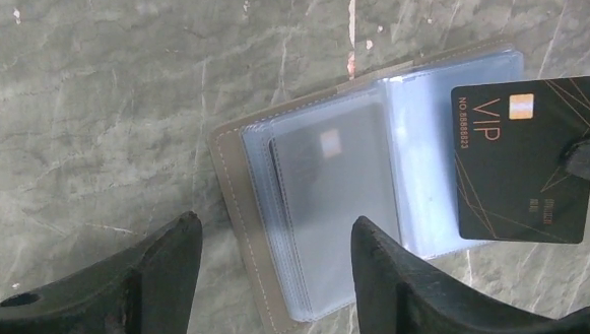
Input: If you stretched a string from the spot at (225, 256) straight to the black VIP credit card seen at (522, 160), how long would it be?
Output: About 132 millimetres apart.
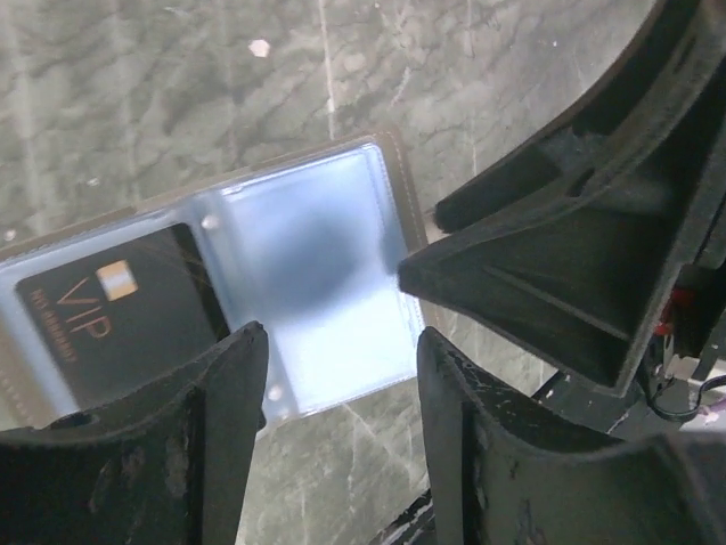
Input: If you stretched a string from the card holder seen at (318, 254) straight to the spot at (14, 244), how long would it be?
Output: About 98 millimetres apart.
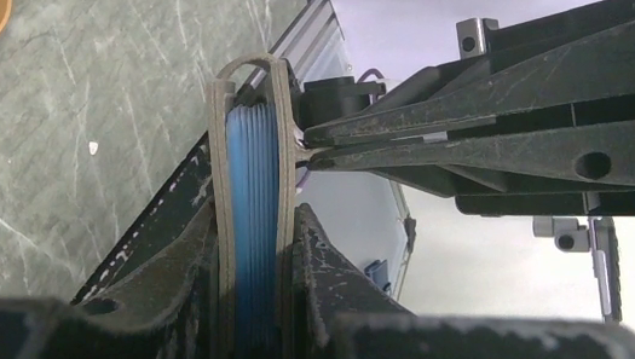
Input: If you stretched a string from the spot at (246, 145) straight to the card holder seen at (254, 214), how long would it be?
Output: About 14 millimetres apart.
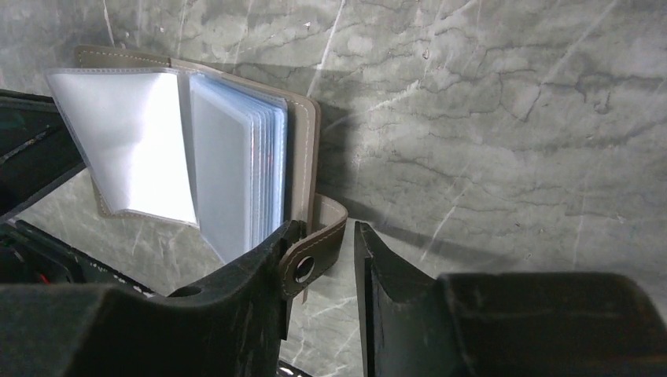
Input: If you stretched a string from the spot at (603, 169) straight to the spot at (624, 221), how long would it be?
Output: About 19 millimetres apart.
